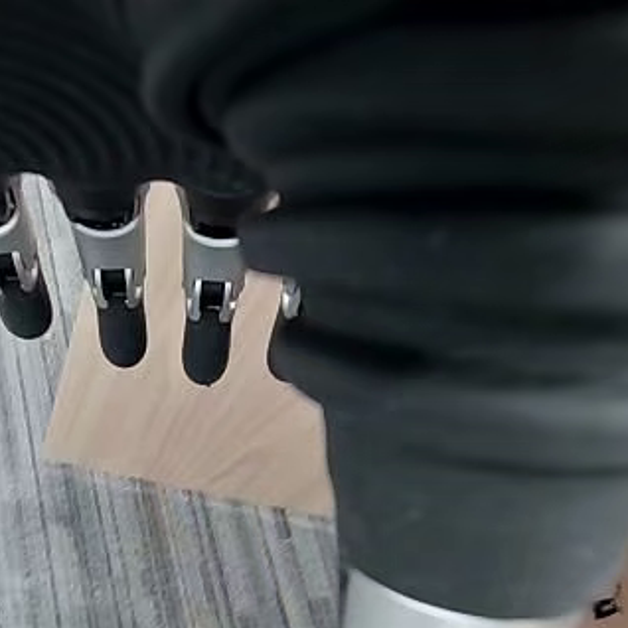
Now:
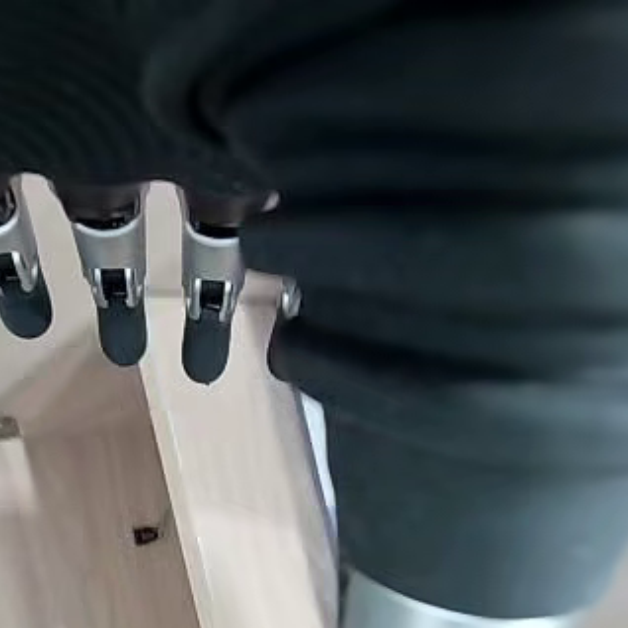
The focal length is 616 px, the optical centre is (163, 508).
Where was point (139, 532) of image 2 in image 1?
[598, 606]
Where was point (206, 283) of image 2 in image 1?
on the gripper
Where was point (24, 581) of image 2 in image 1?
out of view
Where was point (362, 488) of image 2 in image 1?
on the gripper
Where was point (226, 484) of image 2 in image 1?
out of view
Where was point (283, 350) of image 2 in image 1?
on the gripper
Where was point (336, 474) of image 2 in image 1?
on the gripper
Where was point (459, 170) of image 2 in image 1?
on the gripper
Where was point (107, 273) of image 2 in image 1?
on the gripper
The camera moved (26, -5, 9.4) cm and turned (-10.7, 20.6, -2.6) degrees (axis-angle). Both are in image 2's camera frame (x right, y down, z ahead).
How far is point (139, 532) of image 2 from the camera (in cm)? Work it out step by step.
In image 1: (598, 606)
Lens distortion: small
Corrected for the turn = (598, 606) rotated by (10.7, -20.6, 2.6) degrees = (319, 495)
Shift in x = 319 - 139 = 180 px
Pixels from centre = 319 - 163 = 156 px
Depth = (focal length · move right - pixels from centre · move ahead) / shift = (616 · 26 - 156 · 9.4) / 180 = (16016 - 1466.4) / 180 = 14549.6 / 180 = 80.8 cm
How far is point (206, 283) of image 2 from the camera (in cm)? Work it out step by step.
In image 1: it moves with the camera, so can't triangulate
Estimated depth ≈ 15.5 cm
